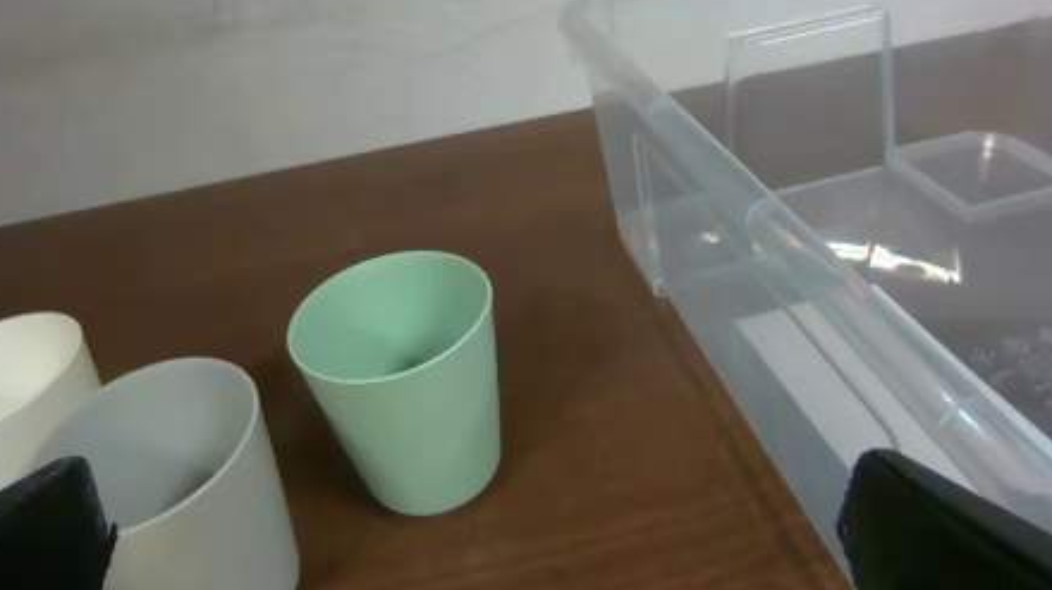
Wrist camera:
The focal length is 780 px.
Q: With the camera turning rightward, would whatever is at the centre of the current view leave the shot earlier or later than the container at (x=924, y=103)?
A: earlier
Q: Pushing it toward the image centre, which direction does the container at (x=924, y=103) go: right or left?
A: left
